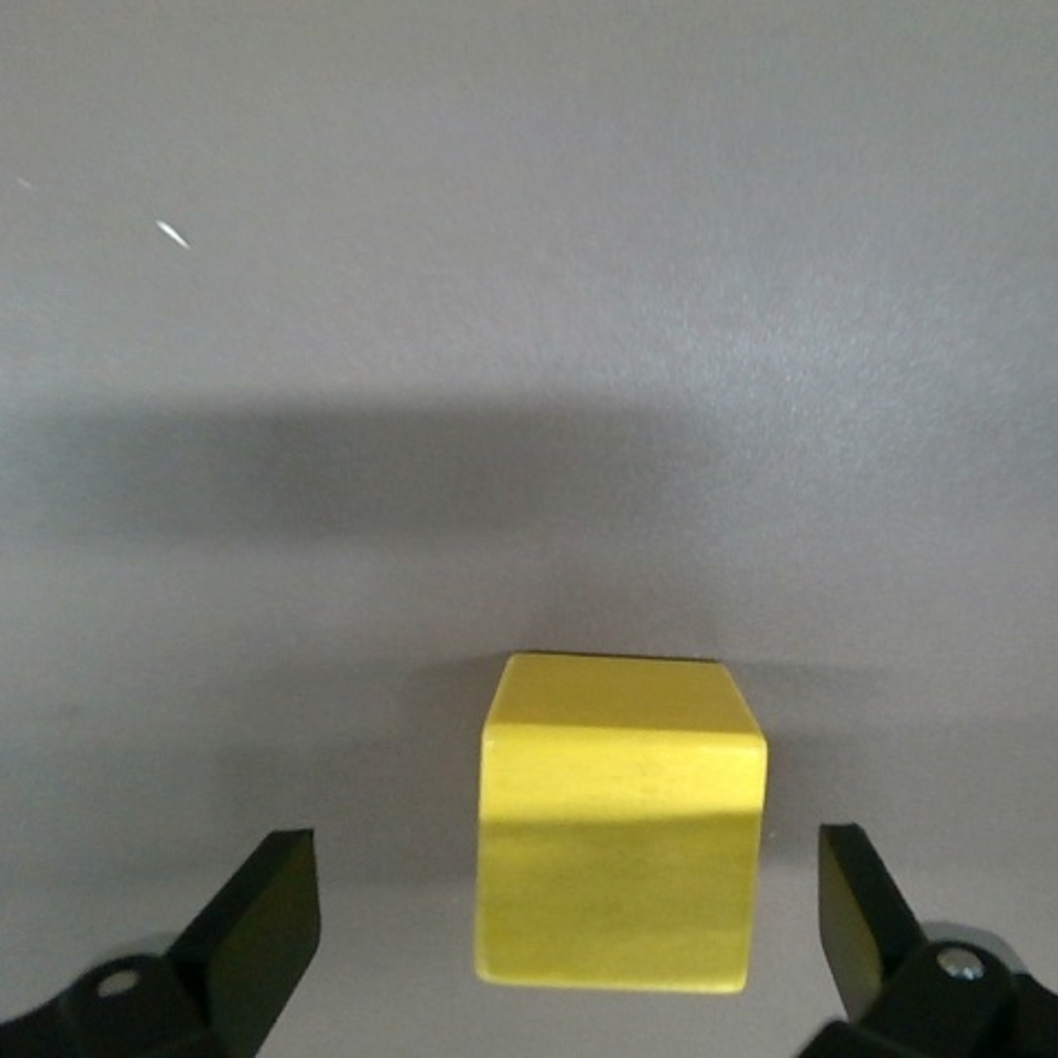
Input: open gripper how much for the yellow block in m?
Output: 0.048 m
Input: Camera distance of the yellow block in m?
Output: 0.147 m
